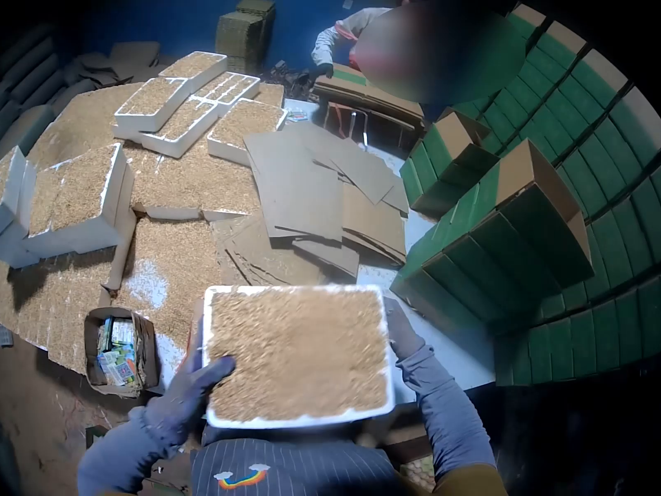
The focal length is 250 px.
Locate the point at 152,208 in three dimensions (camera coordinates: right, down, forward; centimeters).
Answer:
(-49.4, -11.6, 57.2)

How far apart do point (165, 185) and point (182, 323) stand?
1.276 feet

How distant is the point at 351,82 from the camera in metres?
0.844

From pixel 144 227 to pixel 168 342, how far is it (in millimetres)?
351

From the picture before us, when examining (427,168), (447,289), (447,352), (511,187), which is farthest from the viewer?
(427,168)

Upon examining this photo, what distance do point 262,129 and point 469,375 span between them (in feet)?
3.449

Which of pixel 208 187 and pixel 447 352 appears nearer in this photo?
pixel 208 187

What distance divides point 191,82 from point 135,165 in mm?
353

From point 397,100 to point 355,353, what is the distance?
3.078ft

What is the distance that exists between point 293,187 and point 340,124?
41.2 centimetres

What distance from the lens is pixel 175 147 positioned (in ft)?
2.005

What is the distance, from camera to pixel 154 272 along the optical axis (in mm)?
567

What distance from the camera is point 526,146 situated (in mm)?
367

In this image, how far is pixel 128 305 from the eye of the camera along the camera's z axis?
1.652ft

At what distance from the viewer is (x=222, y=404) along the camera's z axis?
0.238 meters

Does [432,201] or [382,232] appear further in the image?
[432,201]

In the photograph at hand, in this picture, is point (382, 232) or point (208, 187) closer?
point (208, 187)

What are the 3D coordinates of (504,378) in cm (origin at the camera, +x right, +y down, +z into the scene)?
(63.3, 45.8, 66.0)

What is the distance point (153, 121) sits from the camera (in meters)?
0.552

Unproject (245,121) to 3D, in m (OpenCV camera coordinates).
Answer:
(-0.256, -0.393, 0.682)

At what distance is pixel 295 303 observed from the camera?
1.020 ft

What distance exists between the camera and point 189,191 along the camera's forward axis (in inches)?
24.00

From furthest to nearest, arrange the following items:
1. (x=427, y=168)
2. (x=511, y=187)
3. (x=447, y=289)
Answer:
(x=427, y=168) → (x=447, y=289) → (x=511, y=187)
